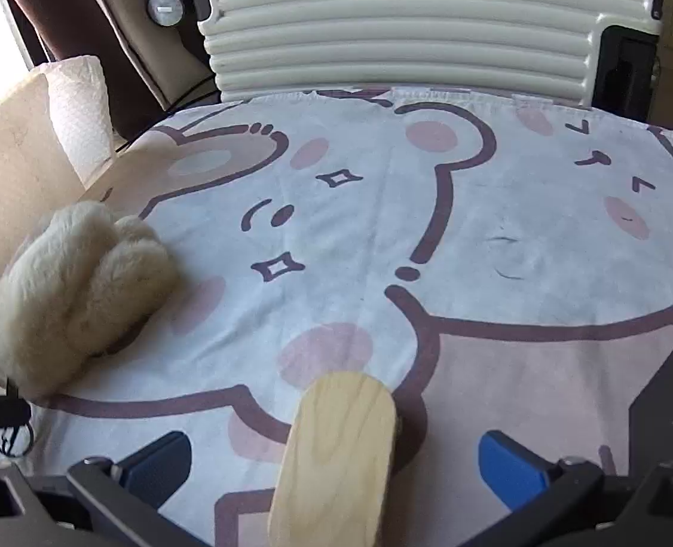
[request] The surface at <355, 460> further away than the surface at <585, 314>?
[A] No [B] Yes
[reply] A
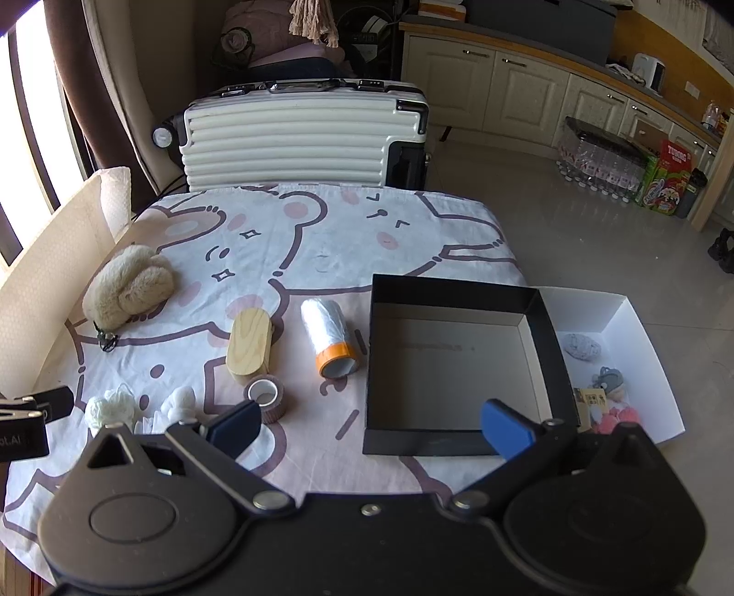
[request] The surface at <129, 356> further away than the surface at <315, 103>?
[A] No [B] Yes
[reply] A
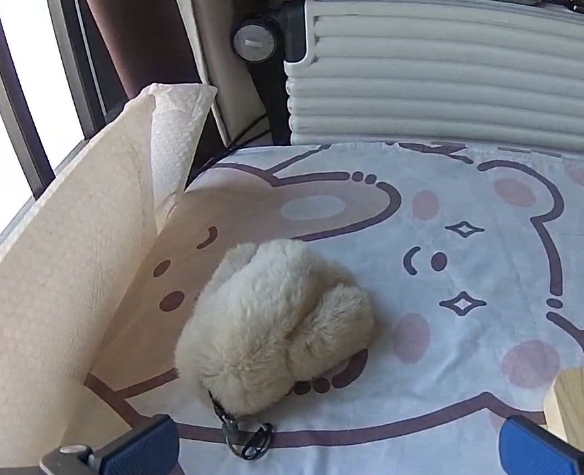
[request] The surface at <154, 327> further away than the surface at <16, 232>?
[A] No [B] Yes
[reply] B
